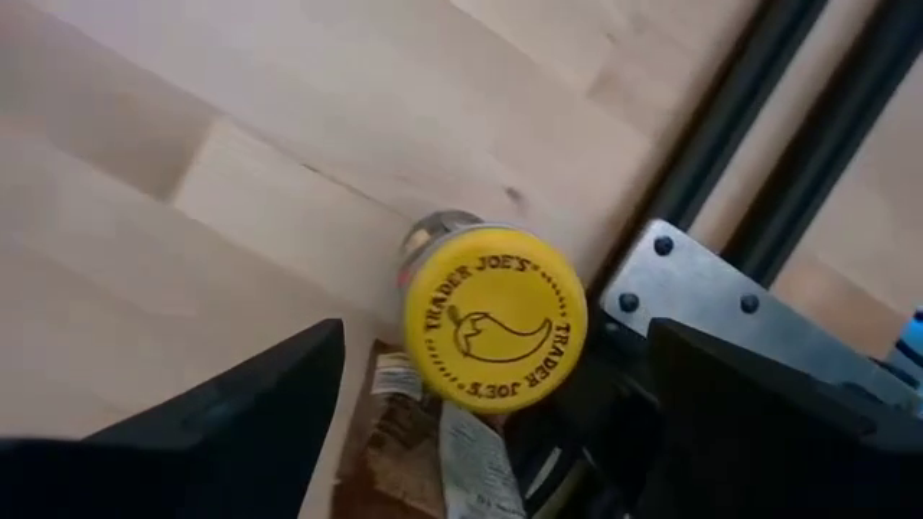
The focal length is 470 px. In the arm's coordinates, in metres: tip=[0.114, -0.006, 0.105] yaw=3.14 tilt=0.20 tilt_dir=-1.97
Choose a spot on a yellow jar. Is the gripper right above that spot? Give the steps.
Yellow jar: at (493, 316)
Spot straight below the gripper: (496, 319)
Error right in the image ≈ -0.001 m
Error up in the image ≈ 0.001 m
Image right, in the arm's axes = (cos(yaw), sin(yaw)) = (cos(3.14), sin(3.14)) = (-1.000, 0.002)
Image up, in the arm's axes = (-sin(yaw), cos(yaw)) = (-0.002, -1.000)
Move = error right × image right + error up × image up = -0.001 × (-1.000, 0.002) + 0.001 × (-0.002, -1.000) = (0.001, -0.001) m
Goal = tip + move = (0.114, -0.006) + (0.001, -0.001) = (0.115, -0.007) m
Length of the move = √(0.001² + (-0.001)²) = 0.001 m
Lined up (within 0.02 m)? 0.001 < 0.02, so yes
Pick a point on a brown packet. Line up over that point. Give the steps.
Brown packet: at (426, 454)
Spot straight below the gripper: (496, 319)
Error right in the image ≈ -0.019 m
Error up in the image ≈ -0.053 m
Image right, in the arm's axes = (cos(yaw), sin(yaw)) = (cos(3.14), sin(3.14)) = (-1.000, 0.002)
Image up, in the arm's axes = (-sin(yaw), cos(yaw)) = (-0.002, -1.000)
Move = error right × image right + error up × image up = -0.019 × (-1.000, 0.002) + (-0.053) × (-0.002, -1.000) = (0.019, 0.053) m
Goal = tip + move = (0.114, -0.006) + (0.019, 0.053) = (0.133, 0.047) m
Length of the move = √(0.019² + 0.053²) = 0.056 m
Already lined up (within 0.02 m)? 0.056 ≥ 0.02, so no
